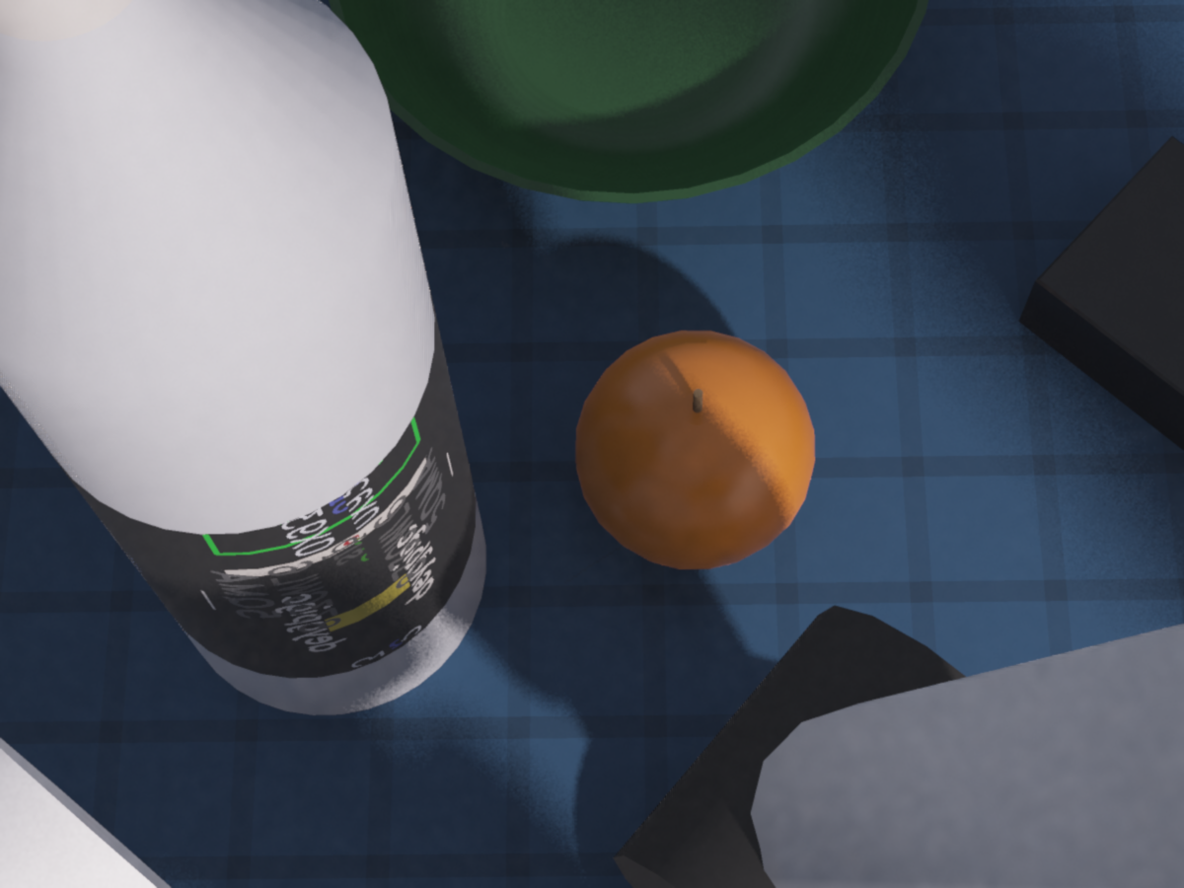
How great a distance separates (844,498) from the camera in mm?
587

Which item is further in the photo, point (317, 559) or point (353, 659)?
point (353, 659)

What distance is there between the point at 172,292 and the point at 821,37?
0.33 m

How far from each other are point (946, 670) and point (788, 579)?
0.17 m

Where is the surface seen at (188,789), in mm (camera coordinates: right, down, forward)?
(-110, 94, 561)

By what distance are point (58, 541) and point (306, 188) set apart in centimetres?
27.3

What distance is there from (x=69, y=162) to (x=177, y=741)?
0.28 m

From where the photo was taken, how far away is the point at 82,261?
33.4 centimetres

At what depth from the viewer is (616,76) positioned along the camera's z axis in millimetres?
634

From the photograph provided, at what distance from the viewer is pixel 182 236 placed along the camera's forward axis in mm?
333

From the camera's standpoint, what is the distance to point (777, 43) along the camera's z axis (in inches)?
25.04

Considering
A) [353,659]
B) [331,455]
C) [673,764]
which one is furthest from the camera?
[673,764]

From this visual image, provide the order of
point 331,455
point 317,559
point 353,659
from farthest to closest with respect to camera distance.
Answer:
1. point 353,659
2. point 317,559
3. point 331,455

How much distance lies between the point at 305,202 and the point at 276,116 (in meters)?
0.02

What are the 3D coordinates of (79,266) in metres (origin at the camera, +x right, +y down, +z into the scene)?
(-0.083, -0.029, 0.335)

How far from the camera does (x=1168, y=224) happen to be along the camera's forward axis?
584mm

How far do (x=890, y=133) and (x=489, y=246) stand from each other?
0.13 meters

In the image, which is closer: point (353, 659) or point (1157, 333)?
point (353, 659)

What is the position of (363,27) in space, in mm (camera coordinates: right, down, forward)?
(-67, -122, 605)

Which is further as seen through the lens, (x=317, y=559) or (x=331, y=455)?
(x=317, y=559)

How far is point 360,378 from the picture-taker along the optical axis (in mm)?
390

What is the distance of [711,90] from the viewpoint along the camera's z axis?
2.073 ft

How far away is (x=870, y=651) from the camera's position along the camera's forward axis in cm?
41.6
